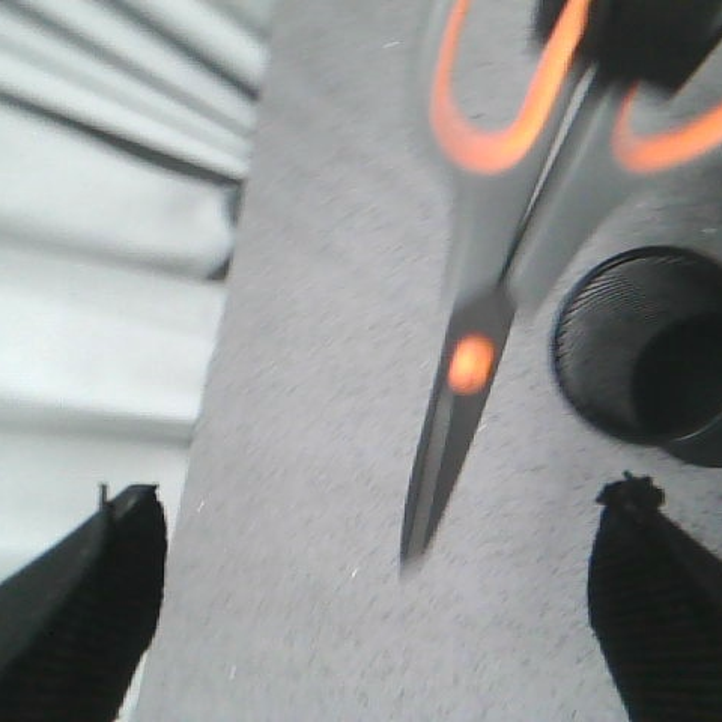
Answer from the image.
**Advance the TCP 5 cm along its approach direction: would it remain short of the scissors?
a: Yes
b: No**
a

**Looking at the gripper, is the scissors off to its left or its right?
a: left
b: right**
b

